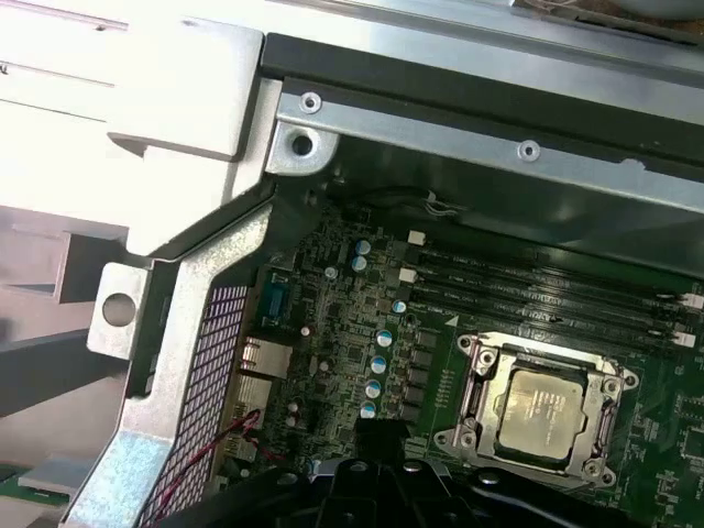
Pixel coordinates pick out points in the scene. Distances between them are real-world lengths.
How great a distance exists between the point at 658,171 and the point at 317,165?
0.076 metres

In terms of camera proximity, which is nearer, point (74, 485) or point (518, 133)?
point (518, 133)

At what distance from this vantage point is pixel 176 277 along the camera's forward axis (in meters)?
0.116

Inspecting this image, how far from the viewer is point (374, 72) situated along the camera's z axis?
0.316ft

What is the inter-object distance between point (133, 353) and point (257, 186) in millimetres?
56

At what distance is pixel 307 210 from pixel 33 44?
240 millimetres

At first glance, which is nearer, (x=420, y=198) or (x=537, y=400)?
(x=420, y=198)

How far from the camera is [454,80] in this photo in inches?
3.76

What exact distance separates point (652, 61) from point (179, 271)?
11.89 inches

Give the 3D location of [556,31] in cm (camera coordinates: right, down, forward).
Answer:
(12.6, -14.7, 26.4)

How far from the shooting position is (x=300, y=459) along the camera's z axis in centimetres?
24.6

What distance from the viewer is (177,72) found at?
0.322 ft

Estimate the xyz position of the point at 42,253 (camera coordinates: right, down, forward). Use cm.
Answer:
(-18.7, -1.0, 26.2)

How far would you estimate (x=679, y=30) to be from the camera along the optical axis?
10.14 inches

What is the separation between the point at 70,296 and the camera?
236 mm

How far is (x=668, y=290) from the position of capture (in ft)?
0.776

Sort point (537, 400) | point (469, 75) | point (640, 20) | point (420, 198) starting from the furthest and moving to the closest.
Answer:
point (640, 20) → point (537, 400) → point (420, 198) → point (469, 75)

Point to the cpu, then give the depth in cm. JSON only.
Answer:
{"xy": [539, 408], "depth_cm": 23.6}
